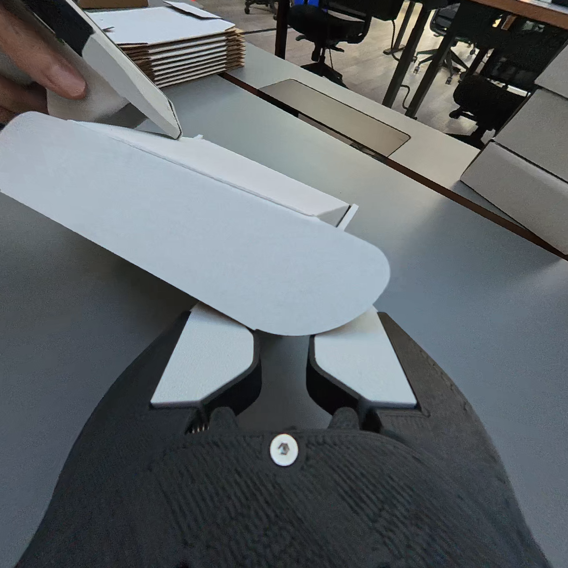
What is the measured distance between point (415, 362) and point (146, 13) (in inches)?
24.31

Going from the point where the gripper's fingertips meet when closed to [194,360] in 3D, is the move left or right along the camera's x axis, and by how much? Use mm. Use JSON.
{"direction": "left", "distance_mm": 28}

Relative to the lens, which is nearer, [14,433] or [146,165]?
[146,165]

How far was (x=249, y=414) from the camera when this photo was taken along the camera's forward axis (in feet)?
0.497

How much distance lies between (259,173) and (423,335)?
17.9 centimetres

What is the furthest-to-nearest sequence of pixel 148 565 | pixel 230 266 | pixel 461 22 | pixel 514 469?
pixel 461 22 → pixel 514 469 → pixel 230 266 → pixel 148 565

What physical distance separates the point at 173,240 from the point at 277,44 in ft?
8.544

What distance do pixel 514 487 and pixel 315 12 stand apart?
2.646 metres

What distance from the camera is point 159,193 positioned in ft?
0.340

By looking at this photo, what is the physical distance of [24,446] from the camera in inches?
5.09

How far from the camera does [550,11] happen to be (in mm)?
859

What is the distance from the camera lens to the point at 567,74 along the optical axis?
219mm

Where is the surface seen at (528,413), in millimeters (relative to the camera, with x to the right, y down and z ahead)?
(179, 94, 174)

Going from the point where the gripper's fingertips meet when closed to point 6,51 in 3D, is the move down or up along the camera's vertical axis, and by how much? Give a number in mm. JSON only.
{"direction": "up", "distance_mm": 114}

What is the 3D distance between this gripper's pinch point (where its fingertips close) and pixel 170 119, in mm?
127

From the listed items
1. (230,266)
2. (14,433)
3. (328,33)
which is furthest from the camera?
(328,33)

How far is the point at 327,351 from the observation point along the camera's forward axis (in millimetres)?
77

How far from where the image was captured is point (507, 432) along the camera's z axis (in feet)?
0.543

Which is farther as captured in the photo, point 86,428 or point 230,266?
point 230,266

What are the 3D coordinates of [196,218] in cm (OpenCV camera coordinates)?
(-3.6, -2.7, 9.9)

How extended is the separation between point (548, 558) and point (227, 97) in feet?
1.843

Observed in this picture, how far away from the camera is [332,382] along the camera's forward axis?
0.222 ft

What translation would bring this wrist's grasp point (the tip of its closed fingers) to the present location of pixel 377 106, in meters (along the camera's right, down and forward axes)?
(0.169, -0.314, 0.288)

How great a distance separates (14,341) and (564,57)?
0.499m

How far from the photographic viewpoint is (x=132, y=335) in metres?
0.167

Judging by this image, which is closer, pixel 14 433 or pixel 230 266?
pixel 230 266

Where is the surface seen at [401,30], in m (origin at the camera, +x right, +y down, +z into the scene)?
(1.503, -3.231, 3.039)
